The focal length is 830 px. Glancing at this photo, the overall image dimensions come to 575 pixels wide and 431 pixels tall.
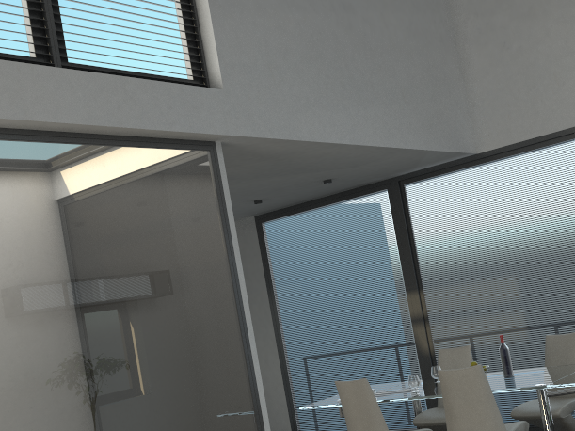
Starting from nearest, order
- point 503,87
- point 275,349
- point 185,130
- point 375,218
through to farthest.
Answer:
point 185,130 < point 503,87 < point 375,218 < point 275,349

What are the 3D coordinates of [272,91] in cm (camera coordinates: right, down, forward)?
(-10, -85, 580)

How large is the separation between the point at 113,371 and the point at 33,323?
0.53m

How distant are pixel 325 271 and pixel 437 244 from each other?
1469 mm

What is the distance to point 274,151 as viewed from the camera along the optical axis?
20.3ft

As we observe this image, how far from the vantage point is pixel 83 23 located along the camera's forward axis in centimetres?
494

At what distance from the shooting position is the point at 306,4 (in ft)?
20.7

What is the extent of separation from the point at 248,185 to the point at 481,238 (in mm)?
2299

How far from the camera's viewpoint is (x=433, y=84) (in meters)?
7.53

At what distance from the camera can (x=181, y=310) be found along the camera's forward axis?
197 inches

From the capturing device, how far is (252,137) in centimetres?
558

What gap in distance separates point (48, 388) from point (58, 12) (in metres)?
2.06

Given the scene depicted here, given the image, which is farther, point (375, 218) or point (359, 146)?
point (375, 218)

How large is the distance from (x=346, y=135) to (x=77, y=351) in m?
2.79

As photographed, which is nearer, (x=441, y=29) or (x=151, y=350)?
(x=151, y=350)

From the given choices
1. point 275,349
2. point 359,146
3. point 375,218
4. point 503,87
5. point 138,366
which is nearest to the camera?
point 138,366

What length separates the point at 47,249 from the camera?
4.43 metres

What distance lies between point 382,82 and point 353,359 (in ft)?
11.1

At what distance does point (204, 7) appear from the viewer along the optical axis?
18.1ft

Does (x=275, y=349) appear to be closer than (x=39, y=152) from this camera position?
No

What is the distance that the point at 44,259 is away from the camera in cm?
441

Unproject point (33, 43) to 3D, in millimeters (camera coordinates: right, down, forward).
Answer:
(-1329, -900, 4586)

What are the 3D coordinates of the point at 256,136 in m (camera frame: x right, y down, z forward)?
(-0.20, -0.52, 5.59)
